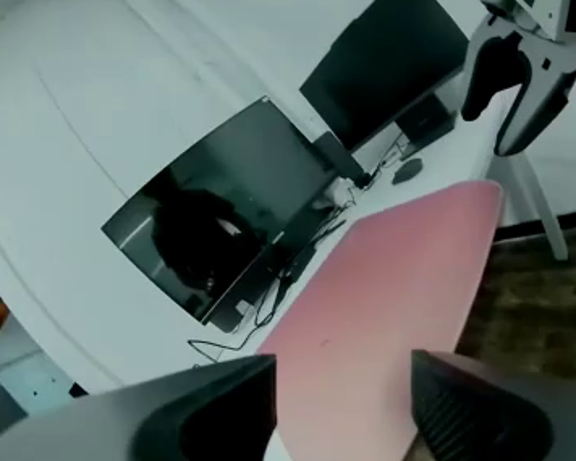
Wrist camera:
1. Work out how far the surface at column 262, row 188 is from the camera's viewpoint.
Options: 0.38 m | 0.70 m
0.70 m
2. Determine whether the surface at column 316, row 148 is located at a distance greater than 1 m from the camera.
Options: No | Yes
No
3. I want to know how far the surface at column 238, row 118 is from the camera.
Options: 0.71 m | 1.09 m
0.71 m
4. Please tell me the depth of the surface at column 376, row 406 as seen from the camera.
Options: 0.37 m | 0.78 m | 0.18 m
0.18 m
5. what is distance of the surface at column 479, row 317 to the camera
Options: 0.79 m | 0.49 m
0.79 m
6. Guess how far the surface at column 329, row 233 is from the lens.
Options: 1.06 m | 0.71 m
0.71 m
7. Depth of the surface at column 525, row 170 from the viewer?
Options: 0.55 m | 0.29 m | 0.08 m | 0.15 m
0.55 m
